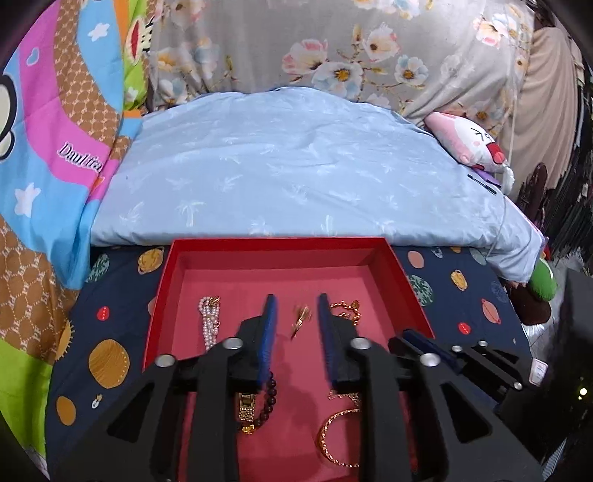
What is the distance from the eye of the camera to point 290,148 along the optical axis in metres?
0.45

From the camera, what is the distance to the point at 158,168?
1.084 ft

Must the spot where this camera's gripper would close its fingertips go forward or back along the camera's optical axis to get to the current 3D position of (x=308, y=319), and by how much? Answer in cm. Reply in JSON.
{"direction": "forward", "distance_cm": 9.2}

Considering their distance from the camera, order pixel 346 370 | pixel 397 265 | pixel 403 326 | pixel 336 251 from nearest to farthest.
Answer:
pixel 346 370
pixel 403 326
pixel 397 265
pixel 336 251

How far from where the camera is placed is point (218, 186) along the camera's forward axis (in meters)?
0.32

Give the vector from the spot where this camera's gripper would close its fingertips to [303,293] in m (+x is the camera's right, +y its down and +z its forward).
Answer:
(0.008, 0.023, 0.114)

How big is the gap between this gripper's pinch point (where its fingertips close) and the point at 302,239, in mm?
115

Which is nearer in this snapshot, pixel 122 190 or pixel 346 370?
pixel 346 370

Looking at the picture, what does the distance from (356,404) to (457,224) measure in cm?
35.8

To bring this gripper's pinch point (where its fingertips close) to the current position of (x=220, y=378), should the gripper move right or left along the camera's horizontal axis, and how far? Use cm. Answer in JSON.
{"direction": "left", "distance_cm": 2.2}

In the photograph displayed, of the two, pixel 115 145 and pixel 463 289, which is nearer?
pixel 463 289

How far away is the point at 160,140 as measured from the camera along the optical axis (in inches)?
16.83

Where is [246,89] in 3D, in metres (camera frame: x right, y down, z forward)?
(-0.215, -0.642, 0.798)

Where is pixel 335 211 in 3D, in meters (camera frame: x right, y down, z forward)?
(0.053, -0.040, 0.308)

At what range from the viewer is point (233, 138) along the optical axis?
461 millimetres

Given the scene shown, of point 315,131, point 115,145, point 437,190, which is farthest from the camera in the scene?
point 315,131

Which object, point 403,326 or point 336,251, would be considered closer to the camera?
point 403,326

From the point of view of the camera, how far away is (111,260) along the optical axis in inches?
9.34

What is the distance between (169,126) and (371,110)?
0.81m

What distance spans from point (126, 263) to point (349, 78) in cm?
101.2

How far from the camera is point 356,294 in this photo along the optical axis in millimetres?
252

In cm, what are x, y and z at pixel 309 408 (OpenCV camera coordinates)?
(1.1, 14.4, 15.7)

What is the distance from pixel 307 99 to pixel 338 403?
0.95 metres

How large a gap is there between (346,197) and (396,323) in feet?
0.66

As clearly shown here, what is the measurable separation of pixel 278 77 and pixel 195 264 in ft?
2.92

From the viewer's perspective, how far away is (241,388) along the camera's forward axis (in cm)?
6.2

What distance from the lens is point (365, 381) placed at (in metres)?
0.06
